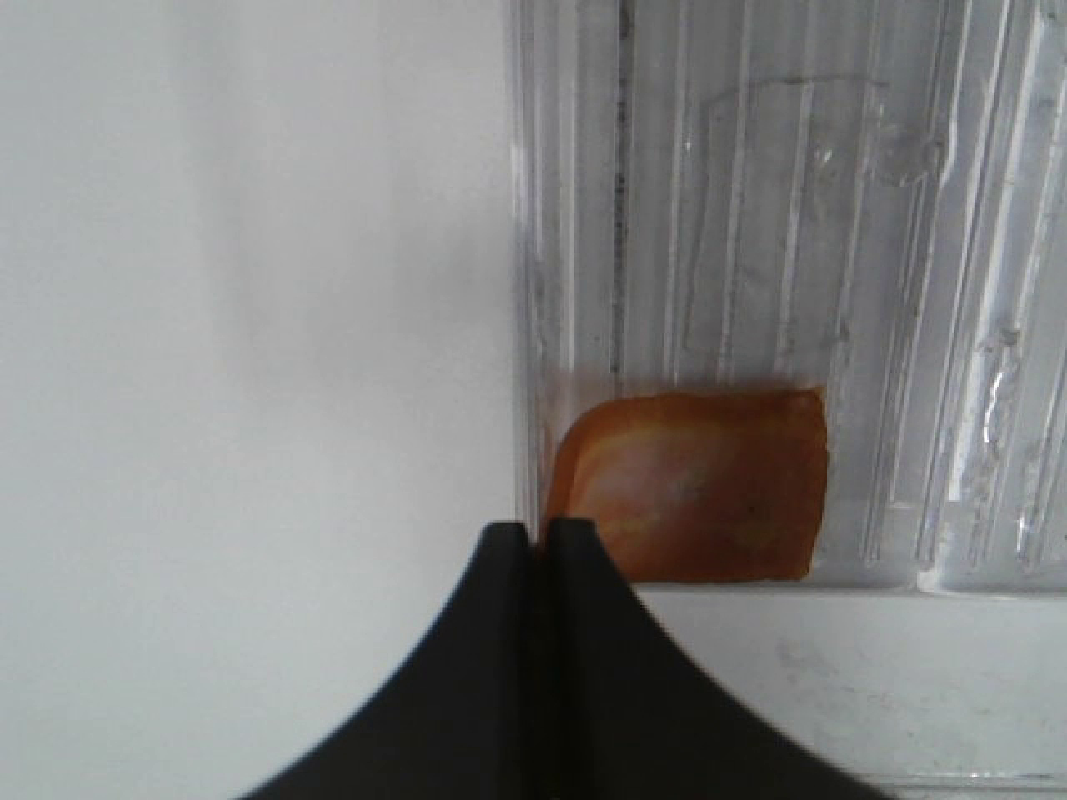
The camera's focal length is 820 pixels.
To fit around the slice near <697, 487>, the fingers should spread 2.2 in.
